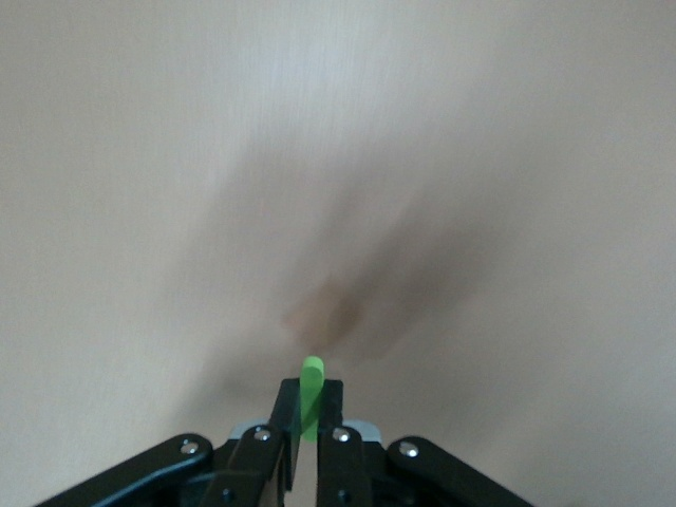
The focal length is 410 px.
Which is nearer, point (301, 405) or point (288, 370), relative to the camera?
point (301, 405)

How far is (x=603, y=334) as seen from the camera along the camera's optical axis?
0.585ft

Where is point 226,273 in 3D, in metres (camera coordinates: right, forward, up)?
(-0.049, 0.175, -0.008)

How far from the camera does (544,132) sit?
0.160m

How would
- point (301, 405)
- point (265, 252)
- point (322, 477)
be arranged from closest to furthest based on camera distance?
point (322, 477)
point (301, 405)
point (265, 252)

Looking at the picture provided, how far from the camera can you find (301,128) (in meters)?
0.161

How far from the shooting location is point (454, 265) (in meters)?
0.173

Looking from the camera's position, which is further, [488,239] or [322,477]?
[488,239]

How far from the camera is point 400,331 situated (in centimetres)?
17.9

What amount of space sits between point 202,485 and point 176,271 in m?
0.094

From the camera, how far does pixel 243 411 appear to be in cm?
18.9

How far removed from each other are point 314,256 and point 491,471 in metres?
0.135

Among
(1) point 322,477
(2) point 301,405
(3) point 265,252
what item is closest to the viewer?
(1) point 322,477

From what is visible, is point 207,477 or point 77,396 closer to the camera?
point 207,477

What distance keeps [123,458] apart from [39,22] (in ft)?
0.628

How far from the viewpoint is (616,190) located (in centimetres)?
16.5

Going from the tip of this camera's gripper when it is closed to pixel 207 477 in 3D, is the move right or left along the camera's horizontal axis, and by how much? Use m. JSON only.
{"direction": "left", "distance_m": 0.024}

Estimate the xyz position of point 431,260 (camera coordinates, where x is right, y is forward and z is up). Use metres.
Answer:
(0.038, 0.172, -0.002)

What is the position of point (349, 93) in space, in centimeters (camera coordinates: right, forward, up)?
(0.3, 15.8, 6.3)

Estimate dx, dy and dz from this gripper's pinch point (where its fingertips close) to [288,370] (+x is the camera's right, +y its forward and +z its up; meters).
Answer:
(-0.013, 0.020, 0.008)

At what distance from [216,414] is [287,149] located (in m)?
0.125

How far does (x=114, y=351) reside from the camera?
0.183 meters

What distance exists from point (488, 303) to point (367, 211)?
0.066m

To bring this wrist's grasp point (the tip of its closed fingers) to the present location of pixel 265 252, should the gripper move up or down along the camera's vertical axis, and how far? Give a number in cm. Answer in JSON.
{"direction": "up", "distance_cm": 6.1}

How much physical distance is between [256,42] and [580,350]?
7.37 inches

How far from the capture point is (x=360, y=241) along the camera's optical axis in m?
0.171

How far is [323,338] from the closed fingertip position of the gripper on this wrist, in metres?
0.029
